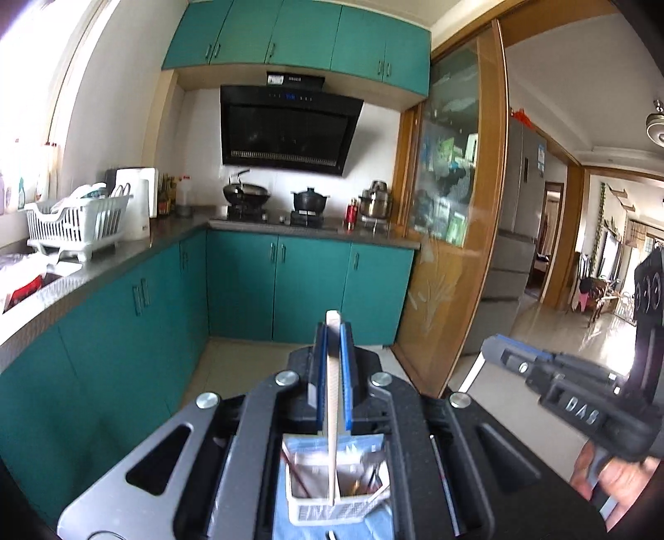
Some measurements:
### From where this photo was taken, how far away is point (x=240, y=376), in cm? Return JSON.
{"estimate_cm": 123}

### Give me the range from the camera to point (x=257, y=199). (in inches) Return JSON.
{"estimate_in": 58}

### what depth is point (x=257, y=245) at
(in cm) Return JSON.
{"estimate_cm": 137}

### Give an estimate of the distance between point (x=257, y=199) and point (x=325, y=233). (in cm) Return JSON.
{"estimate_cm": 48}

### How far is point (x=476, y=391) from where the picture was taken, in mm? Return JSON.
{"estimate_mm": 1293}

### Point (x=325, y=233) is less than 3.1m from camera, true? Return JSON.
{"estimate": true}

